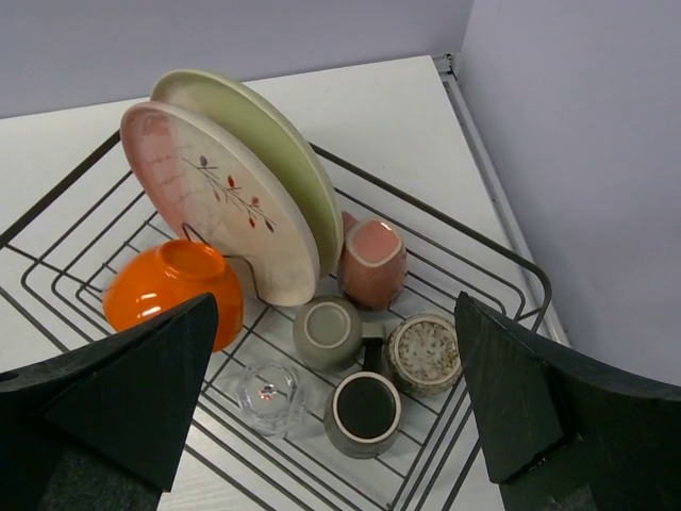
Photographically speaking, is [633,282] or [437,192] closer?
[633,282]

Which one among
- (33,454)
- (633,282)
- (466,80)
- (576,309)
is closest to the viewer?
(33,454)

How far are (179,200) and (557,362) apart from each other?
1.174 feet

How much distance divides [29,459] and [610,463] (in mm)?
89

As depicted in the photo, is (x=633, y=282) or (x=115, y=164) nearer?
(x=633, y=282)

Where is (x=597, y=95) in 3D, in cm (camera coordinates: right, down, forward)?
(21.1, -13.4, 35.2)

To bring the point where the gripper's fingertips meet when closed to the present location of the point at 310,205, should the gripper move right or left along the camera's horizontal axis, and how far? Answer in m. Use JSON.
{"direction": "left", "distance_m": 0.023}

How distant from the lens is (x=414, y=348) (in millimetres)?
355

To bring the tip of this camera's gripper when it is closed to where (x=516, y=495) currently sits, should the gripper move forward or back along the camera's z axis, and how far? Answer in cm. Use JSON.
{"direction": "back", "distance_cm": 5.5}

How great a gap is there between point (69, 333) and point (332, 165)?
0.336m

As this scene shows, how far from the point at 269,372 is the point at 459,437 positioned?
184mm

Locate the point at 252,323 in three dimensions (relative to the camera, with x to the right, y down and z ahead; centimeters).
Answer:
(-9.7, 7.0, 42.0)

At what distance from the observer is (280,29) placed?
0.512 meters

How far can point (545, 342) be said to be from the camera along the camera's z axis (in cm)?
9.9

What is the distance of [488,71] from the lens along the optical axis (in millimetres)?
525

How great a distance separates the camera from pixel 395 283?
0.363m

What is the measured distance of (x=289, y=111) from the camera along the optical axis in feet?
1.782

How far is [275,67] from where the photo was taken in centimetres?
56.0

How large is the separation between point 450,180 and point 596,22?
0.207m

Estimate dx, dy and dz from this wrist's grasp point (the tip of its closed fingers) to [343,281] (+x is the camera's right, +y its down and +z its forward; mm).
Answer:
(0, 6, 219)

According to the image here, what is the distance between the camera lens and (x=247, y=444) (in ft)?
1.241

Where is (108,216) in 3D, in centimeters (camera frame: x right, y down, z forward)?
(-27.8, -4.2, 47.8)

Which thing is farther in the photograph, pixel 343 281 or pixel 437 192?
pixel 437 192

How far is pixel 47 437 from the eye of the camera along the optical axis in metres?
0.068

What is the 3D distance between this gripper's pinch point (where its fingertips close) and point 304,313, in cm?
21.0

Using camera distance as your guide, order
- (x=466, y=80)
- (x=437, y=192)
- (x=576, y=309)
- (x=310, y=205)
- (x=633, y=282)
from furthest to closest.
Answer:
(x=466, y=80)
(x=437, y=192)
(x=576, y=309)
(x=633, y=282)
(x=310, y=205)

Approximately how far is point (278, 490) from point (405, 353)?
163 mm
